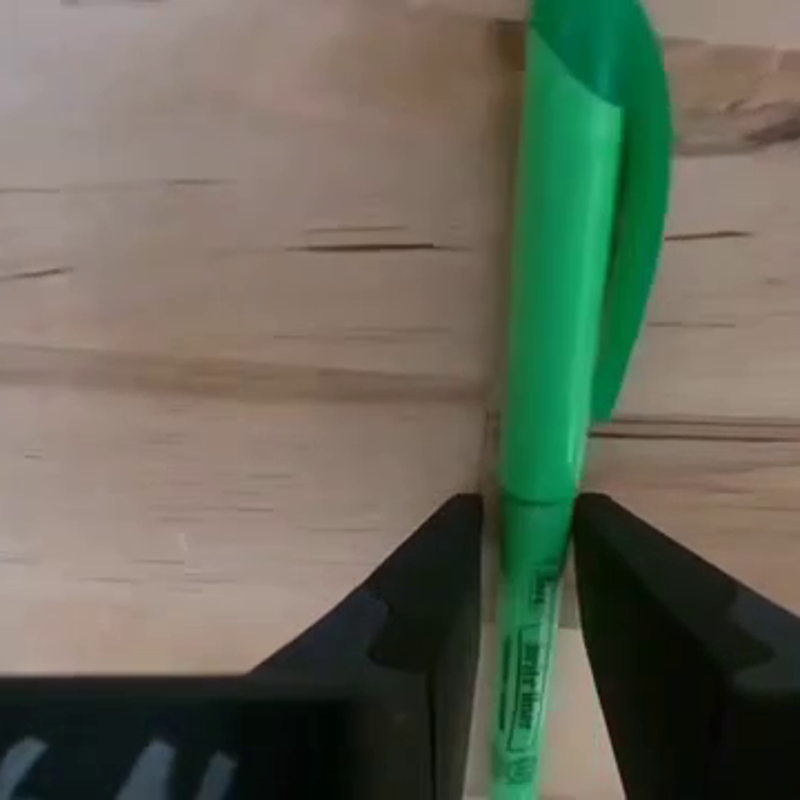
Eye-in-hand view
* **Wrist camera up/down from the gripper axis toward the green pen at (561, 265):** up
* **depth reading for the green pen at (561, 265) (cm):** 8.5
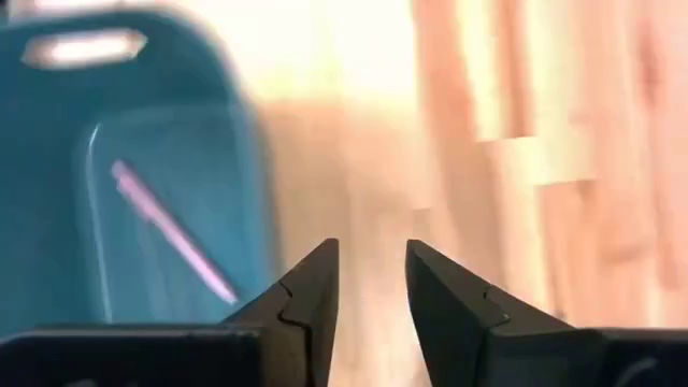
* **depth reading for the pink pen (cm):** 28.2
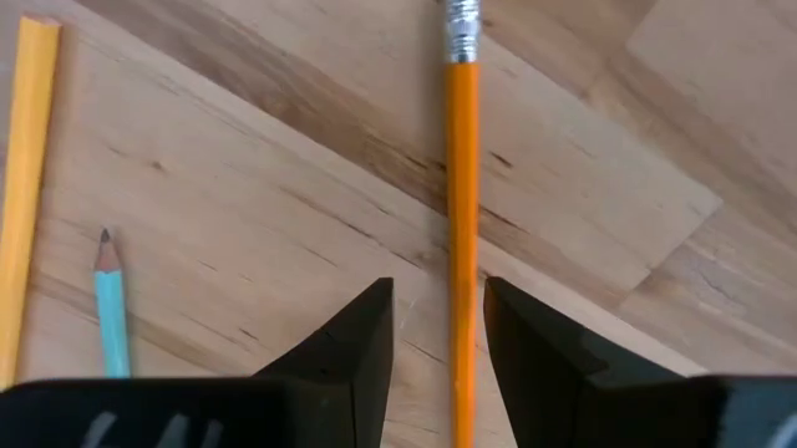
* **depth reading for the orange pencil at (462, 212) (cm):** 10.9
